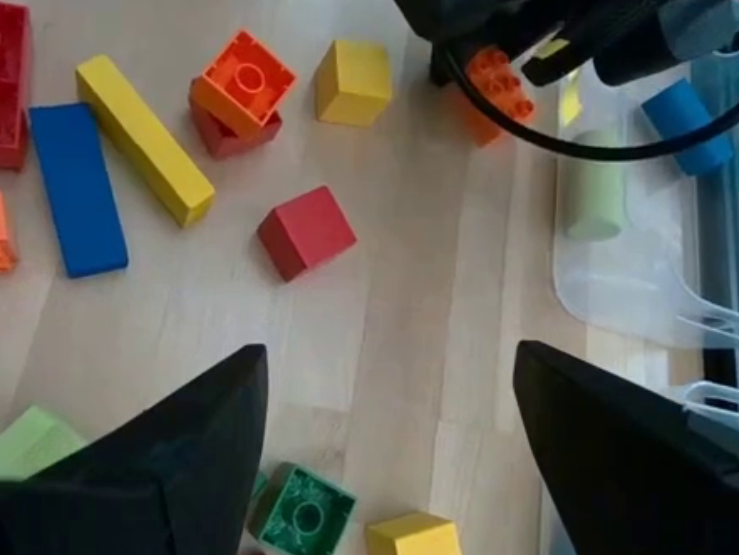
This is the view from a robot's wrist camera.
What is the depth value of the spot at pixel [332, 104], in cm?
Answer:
27.7 cm.
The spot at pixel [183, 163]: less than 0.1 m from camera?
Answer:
No.
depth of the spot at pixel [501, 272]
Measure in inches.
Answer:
12.5 in.
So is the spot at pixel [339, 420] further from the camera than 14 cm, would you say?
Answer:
Yes.
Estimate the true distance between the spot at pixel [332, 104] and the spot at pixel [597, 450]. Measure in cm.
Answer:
23.4 cm.
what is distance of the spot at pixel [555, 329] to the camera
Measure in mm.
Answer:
323 mm.
